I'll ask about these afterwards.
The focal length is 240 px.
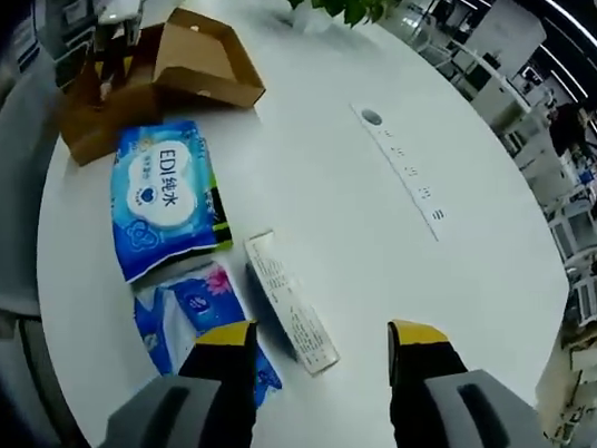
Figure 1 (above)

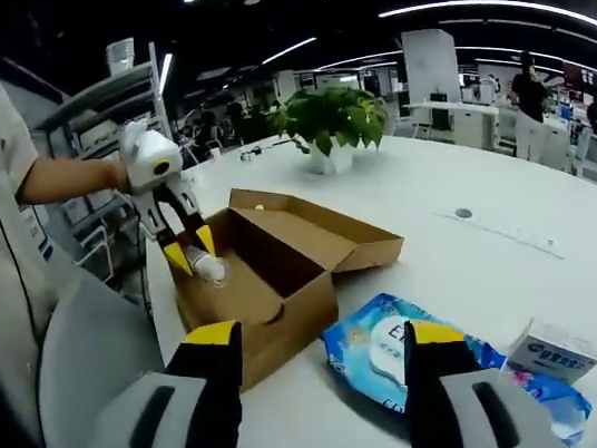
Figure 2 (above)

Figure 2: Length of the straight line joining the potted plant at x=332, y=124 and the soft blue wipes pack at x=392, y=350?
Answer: 60.3 cm
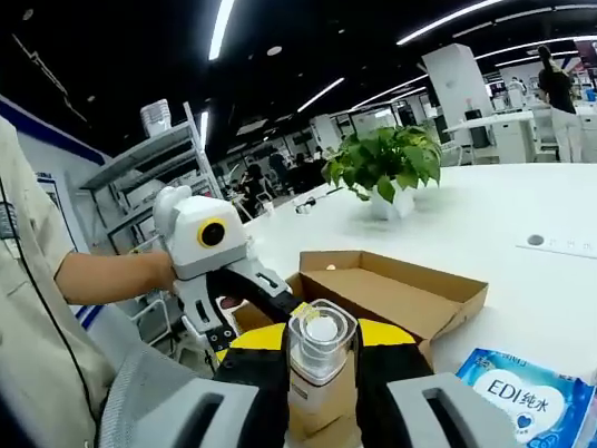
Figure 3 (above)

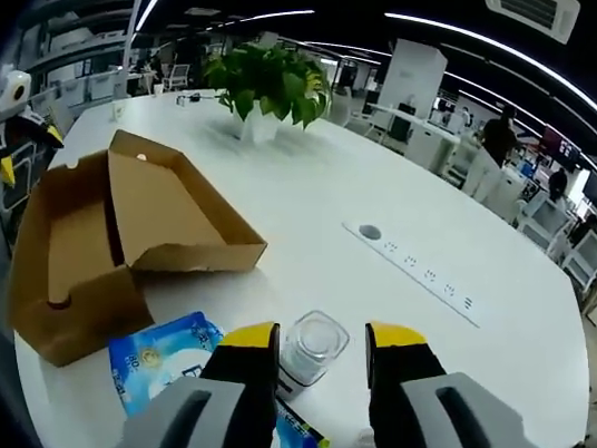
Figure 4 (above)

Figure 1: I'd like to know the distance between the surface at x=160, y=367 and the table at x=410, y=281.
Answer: 28.1 cm
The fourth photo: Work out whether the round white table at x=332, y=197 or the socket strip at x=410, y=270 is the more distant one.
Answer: the round white table
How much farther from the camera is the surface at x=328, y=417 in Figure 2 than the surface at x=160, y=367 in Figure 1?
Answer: 4.8 cm
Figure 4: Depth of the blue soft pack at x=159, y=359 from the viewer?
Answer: 14.0 cm
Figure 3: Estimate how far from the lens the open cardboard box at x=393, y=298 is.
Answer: 31.1 cm
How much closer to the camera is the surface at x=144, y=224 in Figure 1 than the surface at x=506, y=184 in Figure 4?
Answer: 161.8 cm
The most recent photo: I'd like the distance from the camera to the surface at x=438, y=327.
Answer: 25.3 cm
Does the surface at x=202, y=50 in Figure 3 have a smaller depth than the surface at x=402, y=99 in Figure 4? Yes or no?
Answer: yes
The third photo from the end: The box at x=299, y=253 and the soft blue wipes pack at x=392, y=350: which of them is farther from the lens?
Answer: the box
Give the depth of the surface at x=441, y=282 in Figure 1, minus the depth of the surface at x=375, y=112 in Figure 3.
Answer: -497.1 cm
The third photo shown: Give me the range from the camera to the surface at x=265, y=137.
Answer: 585.7 cm
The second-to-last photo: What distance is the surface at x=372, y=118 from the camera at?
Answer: 532.3 cm
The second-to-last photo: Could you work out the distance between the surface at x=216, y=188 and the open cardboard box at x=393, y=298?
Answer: 205.0 cm
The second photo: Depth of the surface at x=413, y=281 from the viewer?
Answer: 30.5 cm
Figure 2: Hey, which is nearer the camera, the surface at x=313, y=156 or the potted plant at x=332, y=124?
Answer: the potted plant at x=332, y=124
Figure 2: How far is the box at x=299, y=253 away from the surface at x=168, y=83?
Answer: 627.1 cm
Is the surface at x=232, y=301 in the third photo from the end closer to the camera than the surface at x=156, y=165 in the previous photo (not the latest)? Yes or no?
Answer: yes
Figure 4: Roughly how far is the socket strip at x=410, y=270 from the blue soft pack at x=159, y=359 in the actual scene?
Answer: 35.1 cm
